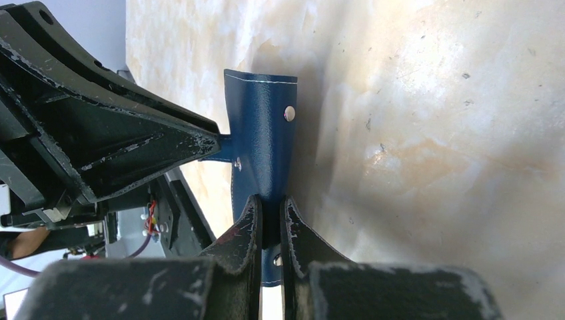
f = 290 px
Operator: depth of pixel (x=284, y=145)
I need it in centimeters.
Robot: About 13.2 cm.
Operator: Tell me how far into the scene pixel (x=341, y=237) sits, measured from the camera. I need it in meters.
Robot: About 0.143 m.
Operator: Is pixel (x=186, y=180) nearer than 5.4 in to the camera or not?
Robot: Nope.
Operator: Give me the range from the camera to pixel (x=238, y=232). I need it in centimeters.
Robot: About 9.5 cm.
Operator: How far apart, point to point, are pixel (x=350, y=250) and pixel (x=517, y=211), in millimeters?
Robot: About 71 mm.
